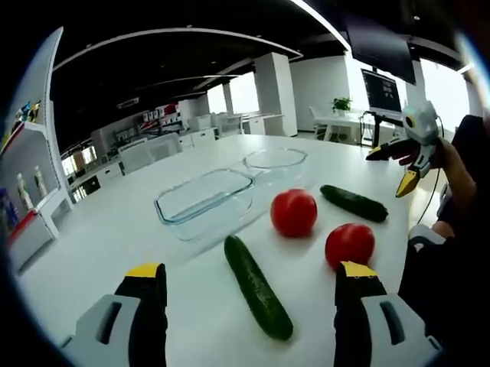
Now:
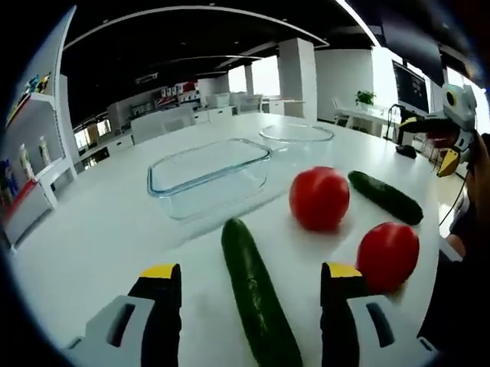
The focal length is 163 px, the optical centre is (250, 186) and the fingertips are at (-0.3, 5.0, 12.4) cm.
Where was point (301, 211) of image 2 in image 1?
[280, 224]
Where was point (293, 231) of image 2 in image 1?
[276, 239]
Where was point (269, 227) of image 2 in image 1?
[258, 239]
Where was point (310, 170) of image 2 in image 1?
[284, 193]
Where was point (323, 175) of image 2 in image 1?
[294, 195]
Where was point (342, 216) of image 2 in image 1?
[313, 224]
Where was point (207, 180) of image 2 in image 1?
[207, 208]
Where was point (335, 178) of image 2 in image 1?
[303, 196]
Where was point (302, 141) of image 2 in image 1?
[278, 167]
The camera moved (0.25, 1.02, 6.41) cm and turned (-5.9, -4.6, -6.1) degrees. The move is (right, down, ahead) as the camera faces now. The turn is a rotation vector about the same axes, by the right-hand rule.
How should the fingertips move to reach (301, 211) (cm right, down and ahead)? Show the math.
Match in image 1: (280, 224)
Lens distortion: too large to triangulate
Depth ≈ 16.6 cm
Right of the camera ≈ 5.4 cm
Down from the camera ≈ 2.7 cm
Offset = (right, down, depth) - fingertips = (5.4, 2.7, 16.6) - (-0.3, 5.0, 12.4) = (5.7, -2.3, 4.2) cm
Between the fingers? no
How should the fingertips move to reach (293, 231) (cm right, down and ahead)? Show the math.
Match in image 1: (276, 239)
Lens distortion: small
Without the rotation = (276, 239) rotated by (5.9, 4.6, 6.1) degrees = (284, 225)
Shift in x = 284 - 293 = -9 px, too small to triangulate
Depth ≈ 18.4 cm
Right of the camera ≈ 5.1 cm
Down from the camera ≈ 5.4 cm
Offset = (right, down, depth) - fingertips = (5.1, 5.4, 18.4) - (-0.3, 5.0, 12.4) = (5.4, 0.4, 6.0) cm
Between the fingers? no
